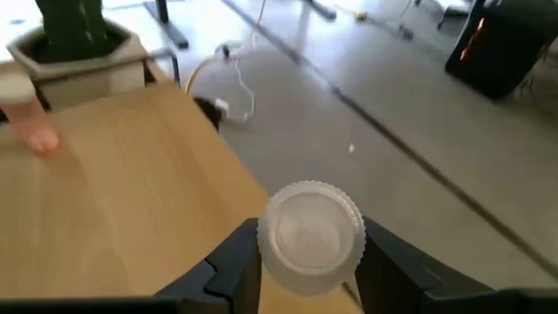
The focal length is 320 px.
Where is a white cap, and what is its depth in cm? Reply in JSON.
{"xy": [311, 225], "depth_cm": 9.1}
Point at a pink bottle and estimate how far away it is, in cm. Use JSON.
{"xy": [11, 91], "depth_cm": 22.0}
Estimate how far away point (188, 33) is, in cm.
233.3
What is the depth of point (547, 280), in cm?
139.5
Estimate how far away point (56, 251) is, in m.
0.210
